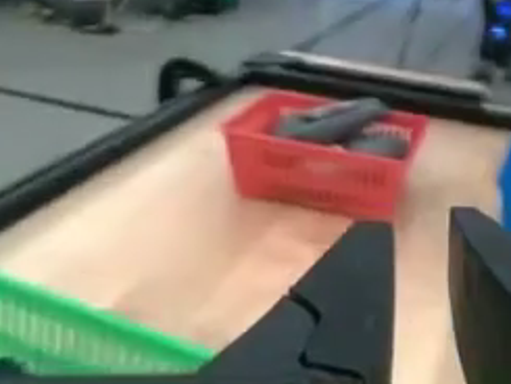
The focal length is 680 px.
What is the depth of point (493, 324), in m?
0.08
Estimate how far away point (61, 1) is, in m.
4.48
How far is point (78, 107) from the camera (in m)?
3.08
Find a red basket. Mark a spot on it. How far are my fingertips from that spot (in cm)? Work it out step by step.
Where the fingertips would meet: pixel (414, 232), depth ≈ 11.0 cm
Red basket: pixel (326, 178), depth ≈ 51.8 cm
Forward = object depth - fingertip depth = 51.8 - 11.0 = 40.8 cm
Right of the fingertips ≈ -3.0 cm
Down from the fingertips ≈ 3.0 cm
Straight-line distance = √(forward² + right² + down²) = √(40.8² + (-3.0)² + 3.0²) = 41.0 cm
